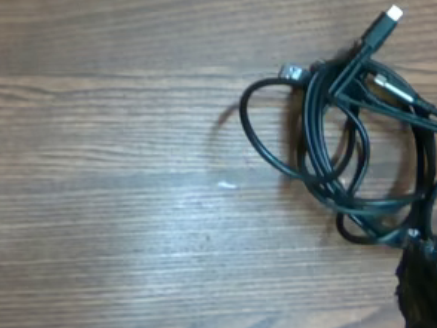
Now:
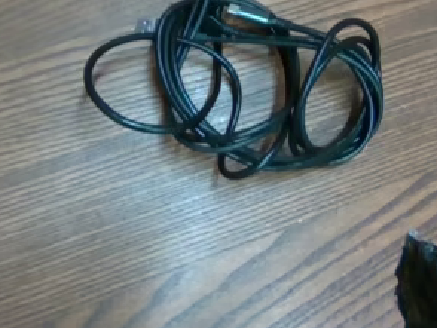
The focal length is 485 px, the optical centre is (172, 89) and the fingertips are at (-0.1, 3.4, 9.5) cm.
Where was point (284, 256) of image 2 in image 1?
out of view
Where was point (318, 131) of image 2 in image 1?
[434, 219]
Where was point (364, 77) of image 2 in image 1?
out of view
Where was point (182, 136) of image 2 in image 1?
[314, 187]
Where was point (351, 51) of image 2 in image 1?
out of view
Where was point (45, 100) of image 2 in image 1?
[182, 116]
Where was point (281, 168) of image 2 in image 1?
[396, 245]
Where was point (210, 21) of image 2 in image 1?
[356, 85]
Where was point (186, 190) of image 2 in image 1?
[296, 239]
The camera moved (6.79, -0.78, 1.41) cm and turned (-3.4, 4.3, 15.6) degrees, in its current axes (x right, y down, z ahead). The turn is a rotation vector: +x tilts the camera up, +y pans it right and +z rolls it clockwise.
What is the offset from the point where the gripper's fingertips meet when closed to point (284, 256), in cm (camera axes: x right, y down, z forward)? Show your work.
Same point in image 1: out of view, so can't triangulate
Depth by eye ≈ 29.9 cm
Right of the camera = (x − centre x) × depth / focal length = (284 − 172) × 29.9 / 485 = 6.9 cm
Down from the camera = (y − centre y) × depth / focal length = (256 − 89) × 29.9 / 485 = 10.3 cm
Offset = (right, down, depth) − fingertips = (6.9, 10.3, 29.9) − (-0.1, 3.4, 9.5) = (7.0, 6.9, 20.4) cm
If I closed now, would that point be between the fingertips? no
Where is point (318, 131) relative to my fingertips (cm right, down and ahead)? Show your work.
Same point in image 1: (434, 219)
Lens distortion: small
Corrected for the turn = (434, 219) rotated by (3.4, -4.3, -15.6) degrees = (407, 118)
Disparity in x = 407 − 318 = 89 px
Pixels from centre = 407 − 172 = 235 px
Depth = (focal length × move right − pixels from centre × move ahead) / disparity = (485 × 6.79 − 235 × 1.41) / 89 = (3293.15 − 331.35) / 89 = 2961.8 / 89 = 33.3 cm
Right of the camera = (x − centre x) × depth / focal length = (318 − 172) × 33.3 / 485 = 10.0 cm
Down from the camera = (y − centre y) × depth / focal length = (131 − 89) × 33.3 / 485 = 2.9 cm
Offset = (right, down, depth) − fingertips = (10.0, 2.9, 33.3) − (-0.1, 3.4, 9.5) = (10.1, -0.5, 23.8) cm
If I closed now, would that point be between the fingertips? no
